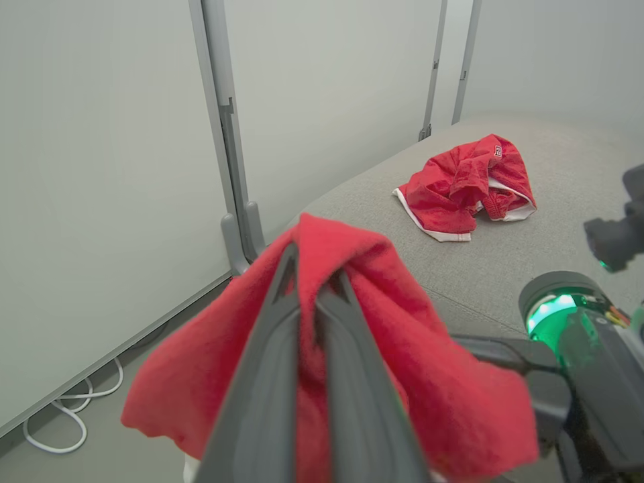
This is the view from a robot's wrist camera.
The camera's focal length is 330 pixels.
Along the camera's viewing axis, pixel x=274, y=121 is 32.4 in out.
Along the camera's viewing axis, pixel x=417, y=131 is 58.2 in out.
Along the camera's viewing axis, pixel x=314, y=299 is 3.2 in out.
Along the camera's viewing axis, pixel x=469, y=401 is 3.3 in out.
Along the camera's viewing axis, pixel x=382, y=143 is 50.2 in out.
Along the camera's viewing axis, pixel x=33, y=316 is 20.9 in out.
